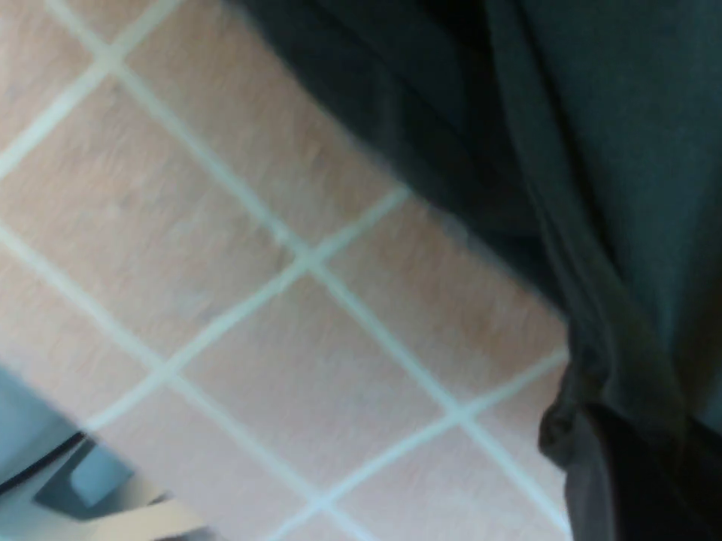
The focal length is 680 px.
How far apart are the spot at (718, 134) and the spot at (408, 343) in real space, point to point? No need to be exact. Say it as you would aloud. Seven centimetres
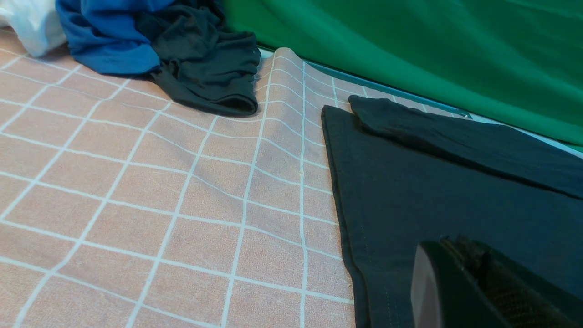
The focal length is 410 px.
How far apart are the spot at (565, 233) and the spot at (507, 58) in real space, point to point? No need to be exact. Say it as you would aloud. Thirty centimetres
